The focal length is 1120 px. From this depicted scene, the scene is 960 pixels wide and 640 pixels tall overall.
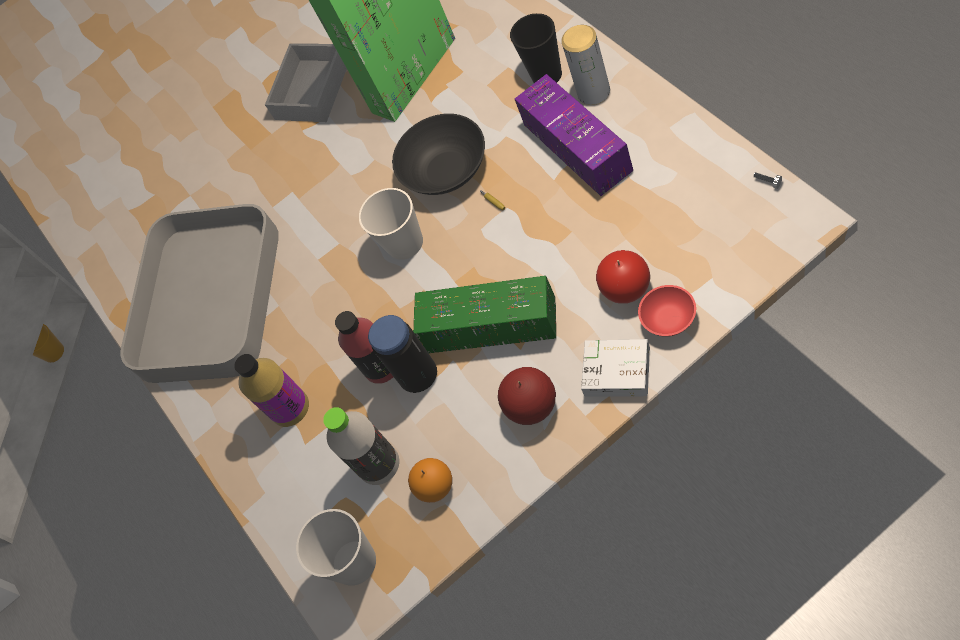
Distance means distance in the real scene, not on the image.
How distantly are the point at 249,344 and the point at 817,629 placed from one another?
1.108 metres

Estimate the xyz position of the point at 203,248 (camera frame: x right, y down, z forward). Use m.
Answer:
(-0.457, -0.118, 1.850)

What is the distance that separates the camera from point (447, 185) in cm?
177.3

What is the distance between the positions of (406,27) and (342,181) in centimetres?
26.9

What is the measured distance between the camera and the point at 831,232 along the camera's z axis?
155.8cm

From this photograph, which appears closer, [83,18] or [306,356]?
[306,356]

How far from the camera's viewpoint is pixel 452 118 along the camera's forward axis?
1.787 m

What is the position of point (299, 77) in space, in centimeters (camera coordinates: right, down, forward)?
(-31.9, -42.9, 197.7)

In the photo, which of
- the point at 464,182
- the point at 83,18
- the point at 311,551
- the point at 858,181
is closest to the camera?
the point at 311,551

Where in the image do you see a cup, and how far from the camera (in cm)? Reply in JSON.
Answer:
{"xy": [335, 548], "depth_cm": 152.1}

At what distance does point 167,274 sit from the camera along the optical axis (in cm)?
184.4

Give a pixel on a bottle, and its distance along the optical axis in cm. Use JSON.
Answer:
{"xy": [361, 446], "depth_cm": 146.3}

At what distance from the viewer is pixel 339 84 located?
1941mm

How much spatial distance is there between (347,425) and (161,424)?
1245 mm

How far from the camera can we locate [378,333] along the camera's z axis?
1514 millimetres

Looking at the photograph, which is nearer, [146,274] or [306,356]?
[306,356]

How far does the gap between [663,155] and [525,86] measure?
27.9cm

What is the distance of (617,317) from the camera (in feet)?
5.201

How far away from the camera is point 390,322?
1.517m
